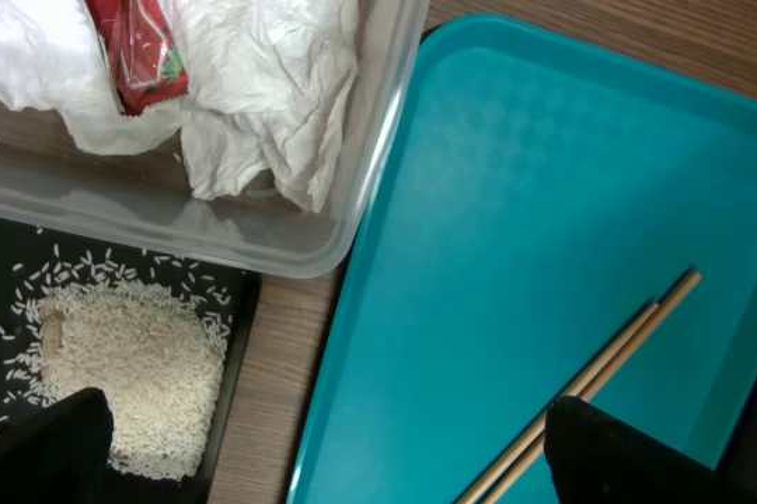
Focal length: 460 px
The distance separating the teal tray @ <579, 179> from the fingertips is 26.3 cm.
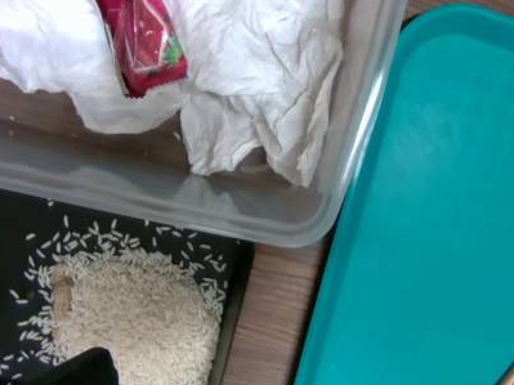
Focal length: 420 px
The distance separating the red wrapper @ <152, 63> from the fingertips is 19.2 cm.
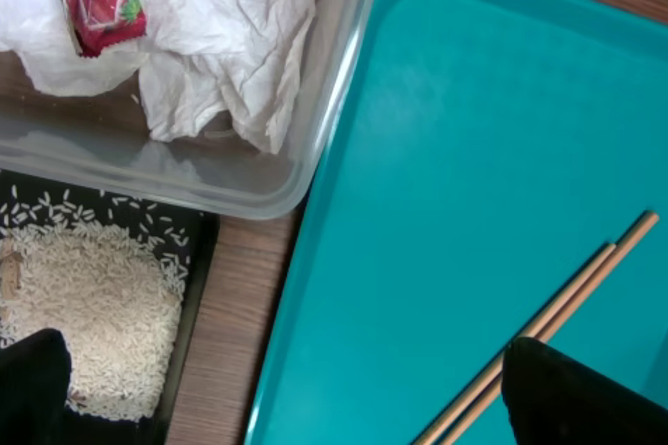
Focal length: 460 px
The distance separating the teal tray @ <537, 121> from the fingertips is 26.2 cm.
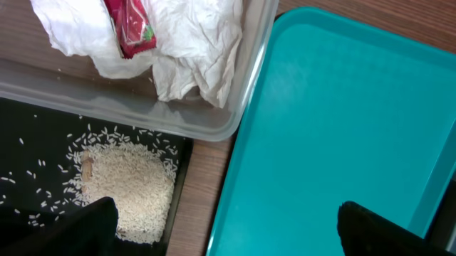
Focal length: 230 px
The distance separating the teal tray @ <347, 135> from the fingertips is 25.7 cm.
